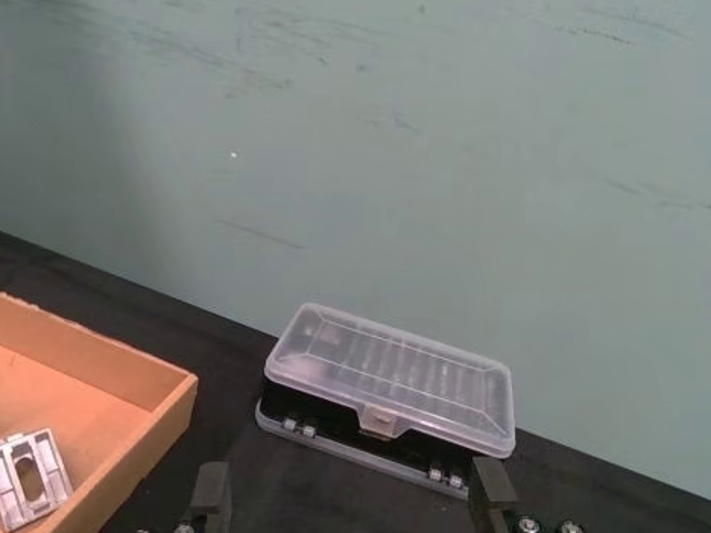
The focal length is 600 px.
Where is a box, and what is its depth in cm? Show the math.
Location: (389, 398)
Opposite edges: (267, 358), (514, 441)
Apparent span = √((514 − 267)² + (441 − 358)²) = 261 px
Actual span ≈ 15.4 cm
Depth = focal length × actual span ÷ apparent span = 600 × 15.4 ÷ 261 = 35.4 cm
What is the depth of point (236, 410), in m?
0.397
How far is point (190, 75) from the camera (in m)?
0.711
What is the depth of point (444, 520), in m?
0.351
